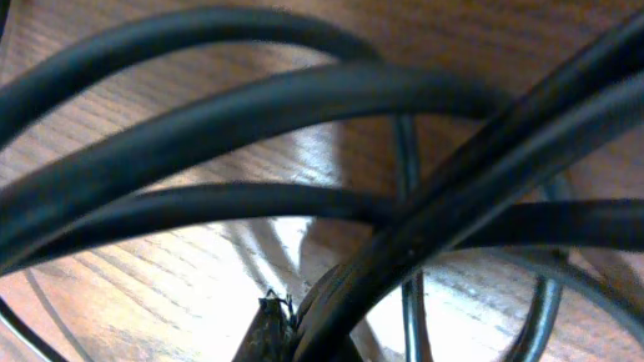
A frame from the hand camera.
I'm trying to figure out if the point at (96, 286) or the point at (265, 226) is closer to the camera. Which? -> point at (265, 226)
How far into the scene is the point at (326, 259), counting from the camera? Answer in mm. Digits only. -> 102
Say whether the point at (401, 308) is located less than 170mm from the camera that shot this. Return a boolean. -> true
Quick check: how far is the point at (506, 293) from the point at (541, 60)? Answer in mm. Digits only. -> 50
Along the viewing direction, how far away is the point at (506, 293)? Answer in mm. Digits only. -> 93
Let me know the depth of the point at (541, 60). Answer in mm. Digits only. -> 76
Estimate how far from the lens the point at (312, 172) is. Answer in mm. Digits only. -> 95
